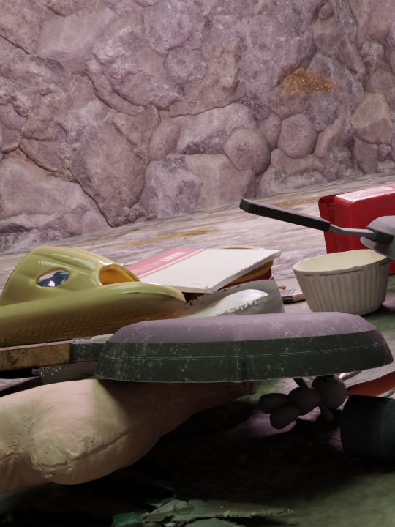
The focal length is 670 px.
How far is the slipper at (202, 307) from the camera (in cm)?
65.4
